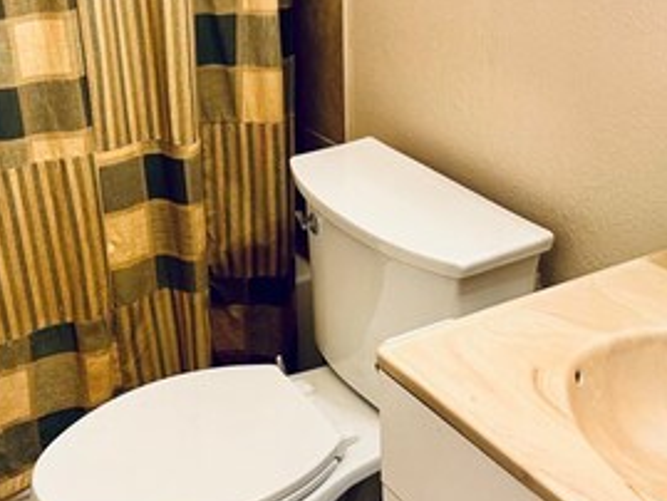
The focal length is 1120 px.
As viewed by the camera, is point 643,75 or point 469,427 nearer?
point 469,427

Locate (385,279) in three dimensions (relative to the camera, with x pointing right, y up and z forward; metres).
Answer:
(0.08, -0.04, 1.67)

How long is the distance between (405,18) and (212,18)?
37 centimetres

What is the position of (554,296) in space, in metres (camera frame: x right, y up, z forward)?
(0.26, -0.05, 1.35)

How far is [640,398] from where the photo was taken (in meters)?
1.29

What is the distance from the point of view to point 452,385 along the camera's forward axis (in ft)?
3.87

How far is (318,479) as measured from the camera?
5.38ft

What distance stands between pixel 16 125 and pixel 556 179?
879 millimetres

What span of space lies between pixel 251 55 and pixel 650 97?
2.65ft

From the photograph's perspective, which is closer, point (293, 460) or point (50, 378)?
point (293, 460)

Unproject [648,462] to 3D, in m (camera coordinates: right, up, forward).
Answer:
(0.34, -0.23, 1.24)

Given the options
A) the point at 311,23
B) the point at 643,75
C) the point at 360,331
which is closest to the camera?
the point at 643,75

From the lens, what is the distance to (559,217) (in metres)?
1.64

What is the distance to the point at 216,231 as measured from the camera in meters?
2.13

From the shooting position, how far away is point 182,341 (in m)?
2.17

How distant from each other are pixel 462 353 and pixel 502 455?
172mm

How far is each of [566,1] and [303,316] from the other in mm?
1016

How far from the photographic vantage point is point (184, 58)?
1921mm

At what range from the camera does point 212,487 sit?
62.5 inches

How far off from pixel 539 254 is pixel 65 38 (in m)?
0.84

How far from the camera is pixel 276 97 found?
6.72 feet

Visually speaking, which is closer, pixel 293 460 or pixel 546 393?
pixel 546 393

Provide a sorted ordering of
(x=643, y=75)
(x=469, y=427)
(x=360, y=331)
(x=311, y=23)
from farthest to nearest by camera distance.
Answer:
(x=311, y=23), (x=360, y=331), (x=643, y=75), (x=469, y=427)
